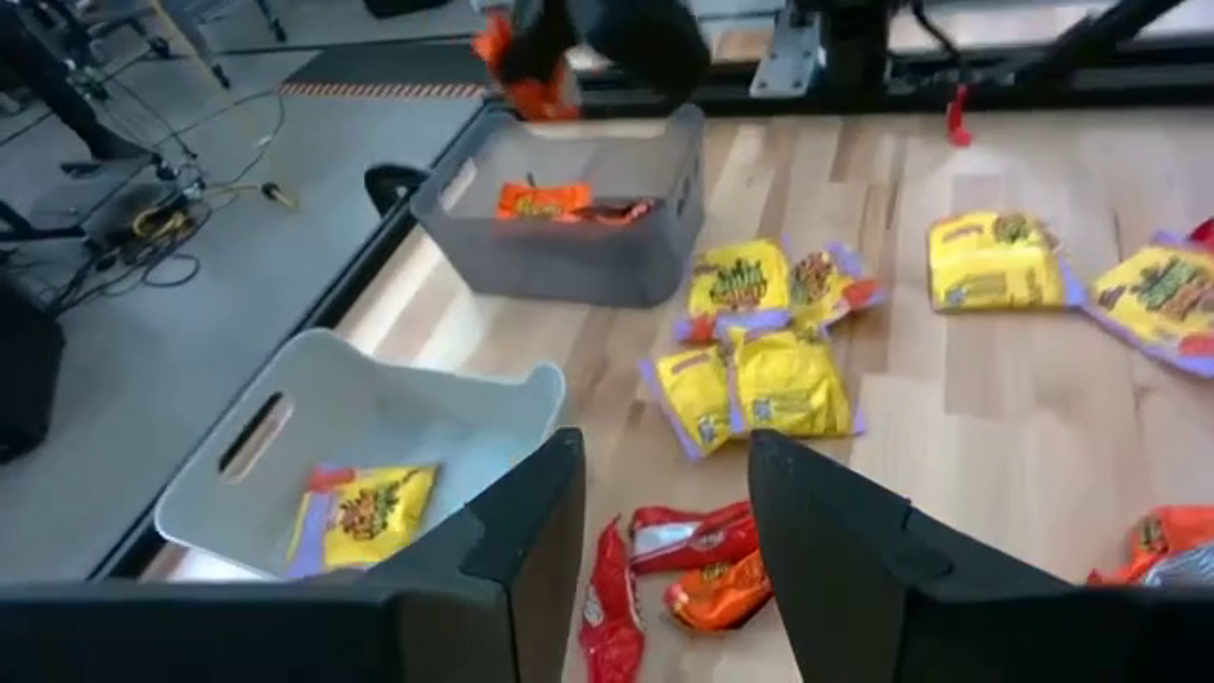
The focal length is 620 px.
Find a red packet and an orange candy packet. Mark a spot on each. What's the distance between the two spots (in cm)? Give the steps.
Red packet: at (680, 539), depth: about 30.3 cm
Orange candy packet: at (717, 594), depth: about 28.1 cm
Gap in the image plane: about 2.4 cm
Depth gap = 30.3 - 28.1 = 2.2 cm
Distance = sqrt(gap in the image plane^2 + depth gap^2) = sqrt(2.4^2 + 2.2^2) = 3.3 cm
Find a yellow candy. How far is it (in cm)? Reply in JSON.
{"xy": [996, 264], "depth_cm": 37.2}
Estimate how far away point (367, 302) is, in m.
0.517
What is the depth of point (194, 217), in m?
2.603
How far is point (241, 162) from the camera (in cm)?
284.8
